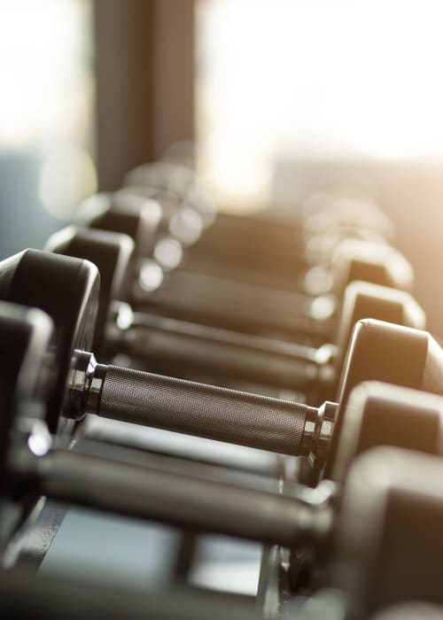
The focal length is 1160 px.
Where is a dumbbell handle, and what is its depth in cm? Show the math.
Location: (173, 496)
Endpoints: (13, 464), (330, 528)
Size in pixels = sqrt((330 - 13)**2 + (528 - 464)**2) = 323 px
Real size ~ 14.5 cm
Distance = focal length * real size / size in pixels = 1160 * 14.5 / 323 = 52.1 cm
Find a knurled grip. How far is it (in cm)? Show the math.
Location: (201, 410)
Endpoints: (102, 389), (304, 430)
Size in pixels = sqrt((304 - 102)**2 + (430 - 389)**2) = 206 px
Real size ~ 10.9 cm
Distance = focal length * real size / size in pixels = 1160 * 10.9 / 206 = 61.4 cm
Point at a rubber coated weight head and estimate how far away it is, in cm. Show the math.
Location: (103, 259)
Endpoints: (86, 228), (101, 348)
Size in pixels = sqrt((101 - 86)**2 + (348 - 228)**2) = 121 px
Real size ~ 7.6 cm
Distance = focal length * real size / size in pixels = 1160 * 7.6 / 121 = 72.9 cm
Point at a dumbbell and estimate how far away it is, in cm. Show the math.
Location: (224, 344)
Endpoints: (46, 245), (423, 328)
Size in pixels = sqrt((423 - 46)**2 + (328 - 245)**2) = 386 px
Real size ~ 25.9 cm
Distance = focal length * real size / size in pixels = 1160 * 25.9 / 386 = 77.8 cm
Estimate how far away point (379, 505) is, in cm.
46.9
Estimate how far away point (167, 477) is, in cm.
52.2
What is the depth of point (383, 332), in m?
0.61
